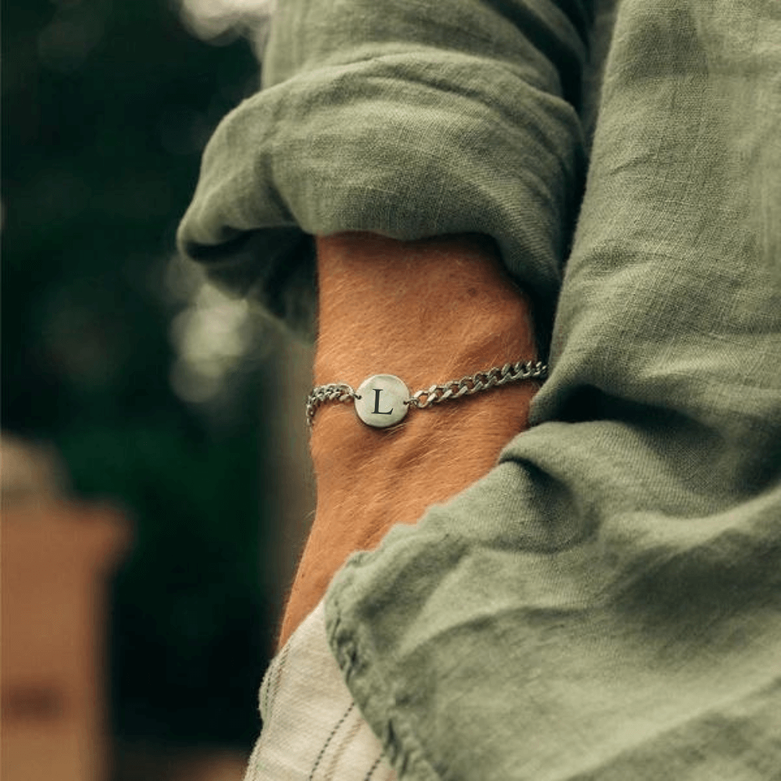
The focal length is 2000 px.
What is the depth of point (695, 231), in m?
0.514
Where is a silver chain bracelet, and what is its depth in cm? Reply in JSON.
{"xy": [397, 398], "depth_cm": 54.1}
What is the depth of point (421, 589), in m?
0.478
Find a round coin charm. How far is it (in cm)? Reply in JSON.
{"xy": [382, 401], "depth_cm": 54.1}
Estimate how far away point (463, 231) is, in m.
0.553
